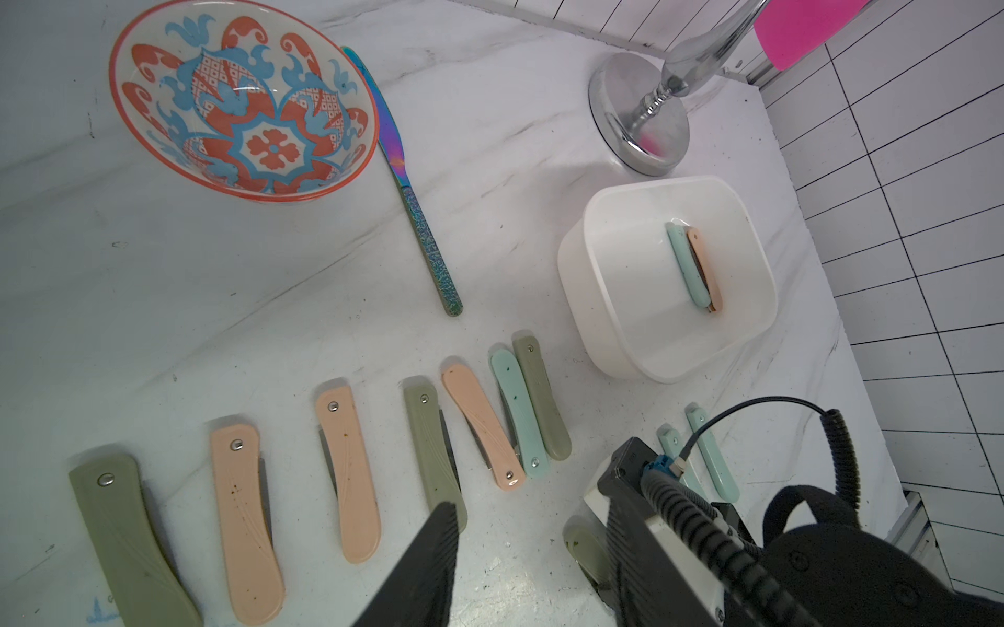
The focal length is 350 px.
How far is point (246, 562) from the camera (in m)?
0.187
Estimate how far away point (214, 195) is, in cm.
22.5
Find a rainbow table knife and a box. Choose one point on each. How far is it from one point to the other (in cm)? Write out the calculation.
Rainbow table knife: at (413, 200), depth ~ 28.2 cm
Box: at (587, 303), depth ~ 29.7 cm
Offset across the image ~ 16.1 cm
Depth offset = 29.7 - 28.2 = 1.5 cm
Total distance = sqrt(offset across the image**2 + depth offset**2) = sqrt(16.1**2 + 1.5**2) = 16.2 cm
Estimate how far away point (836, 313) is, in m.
0.596
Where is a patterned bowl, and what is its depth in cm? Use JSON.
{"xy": [244, 103], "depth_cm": 23.4}
